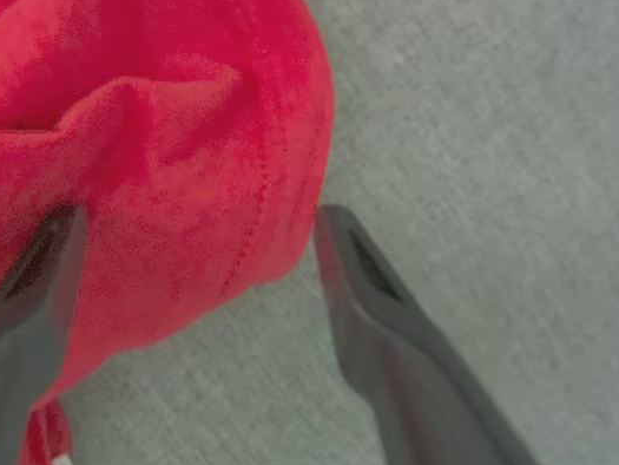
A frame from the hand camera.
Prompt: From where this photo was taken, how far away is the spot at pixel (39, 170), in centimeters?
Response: 9.6

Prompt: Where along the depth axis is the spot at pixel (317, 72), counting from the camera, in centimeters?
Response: 12.2

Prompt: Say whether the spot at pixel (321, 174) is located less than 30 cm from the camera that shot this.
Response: yes

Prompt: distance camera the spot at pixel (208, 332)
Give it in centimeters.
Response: 14.0

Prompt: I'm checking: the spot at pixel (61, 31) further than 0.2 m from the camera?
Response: no

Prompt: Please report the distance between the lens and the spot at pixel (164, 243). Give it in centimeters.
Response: 11.7

